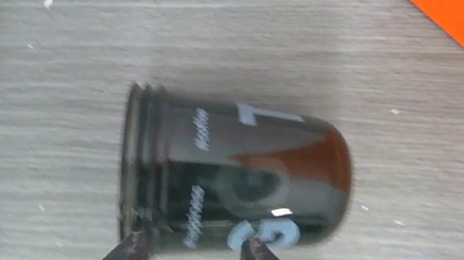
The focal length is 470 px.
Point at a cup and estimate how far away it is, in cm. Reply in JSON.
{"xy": [237, 184], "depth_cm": 20.4}
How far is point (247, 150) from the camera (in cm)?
20.6
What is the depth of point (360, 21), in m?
0.266
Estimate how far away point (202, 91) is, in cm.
27.7
